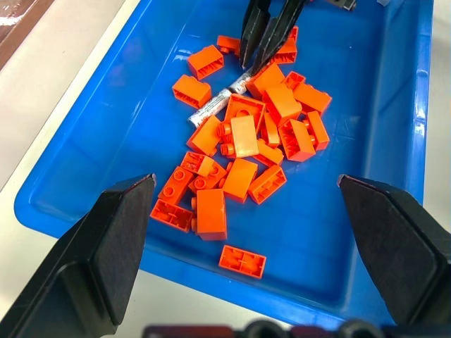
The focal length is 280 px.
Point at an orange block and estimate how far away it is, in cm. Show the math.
Location: (204, 63)
Edge pixels: (190, 70), (220, 53)
Span in the image = √((220 - 190)² + (70 - 53)²) = 34 px
True span ≈ 3.2 cm
Depth = focal length · true span / span in the image = 280 · 3.2 / 34 = 26.4 cm
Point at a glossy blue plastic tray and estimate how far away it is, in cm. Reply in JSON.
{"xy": [125, 129], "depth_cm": 24.2}
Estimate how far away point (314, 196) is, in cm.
21.3
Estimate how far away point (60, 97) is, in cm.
27.2
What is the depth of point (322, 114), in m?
0.235
